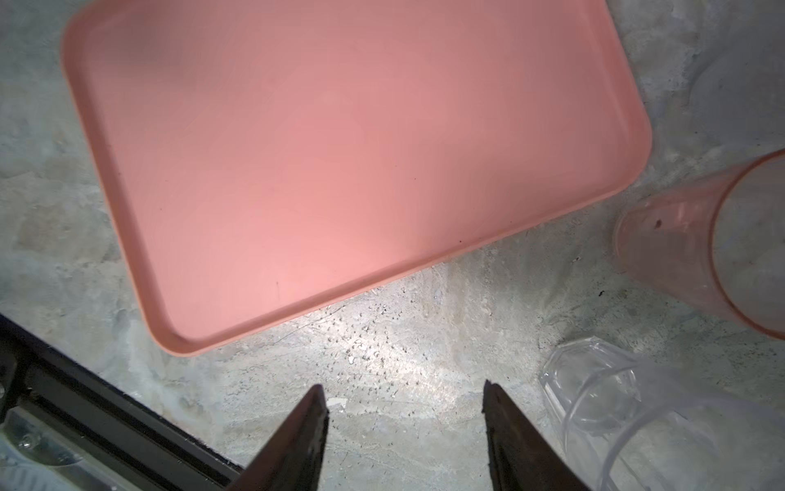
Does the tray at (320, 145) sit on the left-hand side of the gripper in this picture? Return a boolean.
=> True
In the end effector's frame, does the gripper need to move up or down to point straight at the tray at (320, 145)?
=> Up
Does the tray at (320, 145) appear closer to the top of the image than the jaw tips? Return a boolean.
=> True
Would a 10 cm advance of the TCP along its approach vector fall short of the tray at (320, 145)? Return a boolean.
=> True
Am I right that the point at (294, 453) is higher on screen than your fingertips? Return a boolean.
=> False
